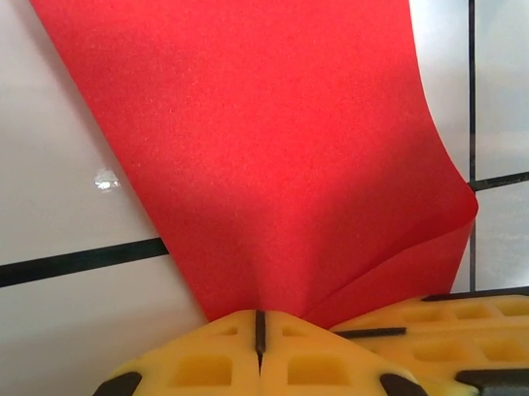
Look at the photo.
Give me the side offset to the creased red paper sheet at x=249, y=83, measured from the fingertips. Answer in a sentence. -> The lateral shift required before the jaws line up with the creased red paper sheet at x=249, y=83 is 0.003 m to the left.
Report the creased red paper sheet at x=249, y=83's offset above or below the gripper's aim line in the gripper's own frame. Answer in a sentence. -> According to the wrist camera, the creased red paper sheet at x=249, y=83 sits relative to the claw's center line at 0.055 m up.
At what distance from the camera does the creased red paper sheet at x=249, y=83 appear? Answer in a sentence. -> The creased red paper sheet at x=249, y=83 lies at roughly 0.090 m from the camera.
